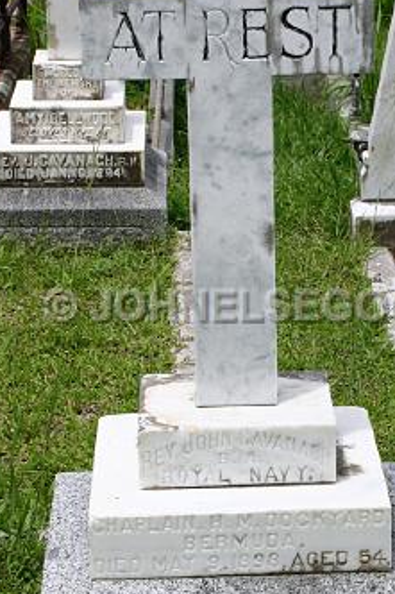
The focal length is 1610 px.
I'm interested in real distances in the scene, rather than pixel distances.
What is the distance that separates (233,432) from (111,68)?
2.61 feet

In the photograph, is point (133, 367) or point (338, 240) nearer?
point (133, 367)

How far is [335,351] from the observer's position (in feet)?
17.3

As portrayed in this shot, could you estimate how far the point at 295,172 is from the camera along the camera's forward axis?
6960mm

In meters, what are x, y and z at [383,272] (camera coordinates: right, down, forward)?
(0.70, -0.09, 6.02)

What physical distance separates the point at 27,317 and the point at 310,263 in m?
1.13

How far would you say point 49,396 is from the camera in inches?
196

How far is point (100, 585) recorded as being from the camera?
3364 millimetres

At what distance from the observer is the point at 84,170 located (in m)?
6.58

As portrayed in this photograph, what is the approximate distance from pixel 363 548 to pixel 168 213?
3533mm

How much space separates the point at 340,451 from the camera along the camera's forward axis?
356cm

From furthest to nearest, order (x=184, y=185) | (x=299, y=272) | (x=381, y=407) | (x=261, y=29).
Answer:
(x=184, y=185), (x=299, y=272), (x=381, y=407), (x=261, y=29)

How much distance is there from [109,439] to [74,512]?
0.19 metres

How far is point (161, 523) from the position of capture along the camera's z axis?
3322 millimetres

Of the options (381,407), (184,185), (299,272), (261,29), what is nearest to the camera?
(261,29)

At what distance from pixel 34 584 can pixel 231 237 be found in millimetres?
1022

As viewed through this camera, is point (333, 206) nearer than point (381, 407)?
No

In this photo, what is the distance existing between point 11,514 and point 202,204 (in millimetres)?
1128

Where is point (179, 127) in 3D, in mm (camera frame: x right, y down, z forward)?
(-92, -872, 8337)

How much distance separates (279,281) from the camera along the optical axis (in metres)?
5.91

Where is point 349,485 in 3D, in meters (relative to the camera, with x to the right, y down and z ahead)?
(0.32, 0.40, 3.41)

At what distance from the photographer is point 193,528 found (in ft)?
10.9

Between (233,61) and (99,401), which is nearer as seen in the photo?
(233,61)
